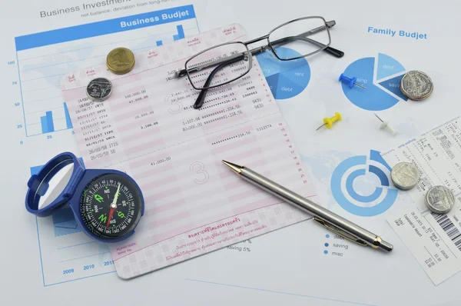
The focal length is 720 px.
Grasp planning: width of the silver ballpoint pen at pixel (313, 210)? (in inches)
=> 0.4 in
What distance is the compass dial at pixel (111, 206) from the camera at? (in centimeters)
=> 49.4 cm
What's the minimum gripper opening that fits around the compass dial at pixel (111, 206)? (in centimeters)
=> 4.5 cm
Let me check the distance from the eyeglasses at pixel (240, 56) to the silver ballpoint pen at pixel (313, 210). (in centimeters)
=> 13.3 cm
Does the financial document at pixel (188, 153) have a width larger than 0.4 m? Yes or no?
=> No
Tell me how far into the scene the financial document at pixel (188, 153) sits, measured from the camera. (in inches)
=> 20.7 in
